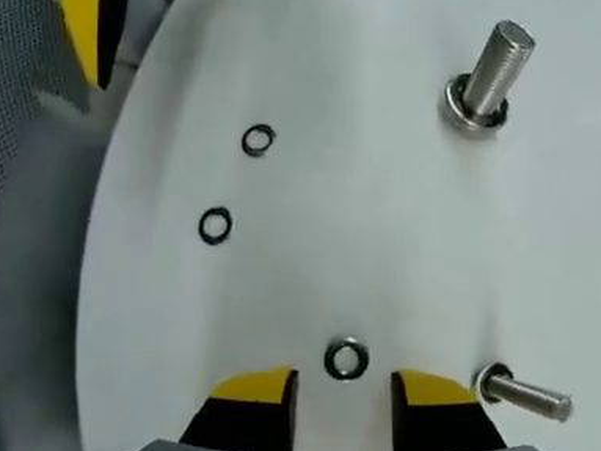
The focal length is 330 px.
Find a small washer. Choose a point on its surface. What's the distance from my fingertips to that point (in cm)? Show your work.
Where the fingertips would meet: pixel (339, 380), depth ~ 12.5 cm
Small washer: pixel (344, 344), depth ~ 14.1 cm
Forward = object depth - fingertip depth = 14.1 - 12.5 = 1.6 cm
Right of the fingertips ~ 0.3 cm
Down from the fingertips ~ -1.0 cm
Distance = sqrt(forward**2 + right**2 + down**2) = sqrt(1.6**2 + 0.3**2 + (-1.0)**2) = 1.9 cm
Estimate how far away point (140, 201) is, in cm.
16.3
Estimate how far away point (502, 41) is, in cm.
10.6
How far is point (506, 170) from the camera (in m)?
0.159
